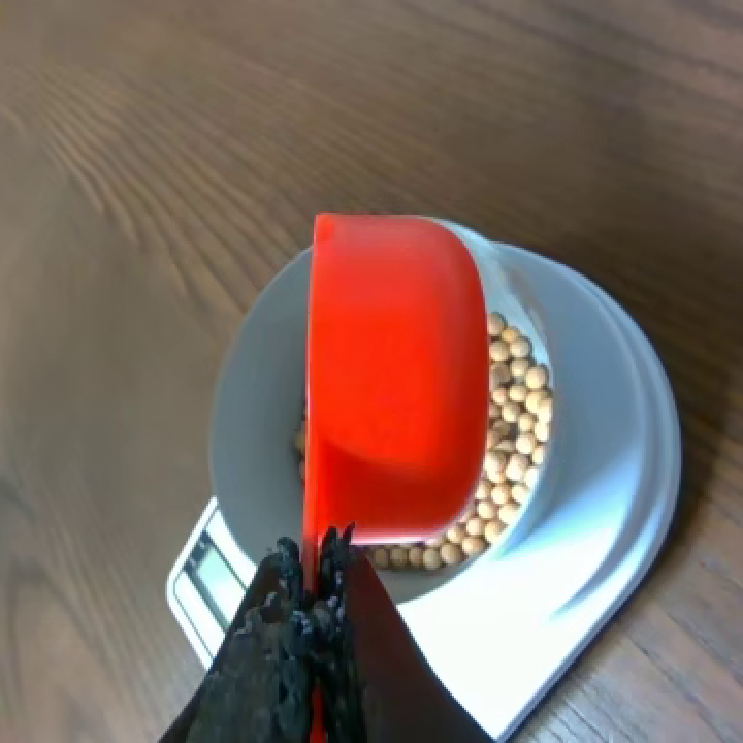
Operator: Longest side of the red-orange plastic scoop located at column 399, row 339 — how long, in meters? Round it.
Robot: 0.06m
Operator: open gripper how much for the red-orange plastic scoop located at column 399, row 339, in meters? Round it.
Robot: 0.03m
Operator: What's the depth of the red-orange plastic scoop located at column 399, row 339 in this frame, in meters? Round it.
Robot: 0.11m
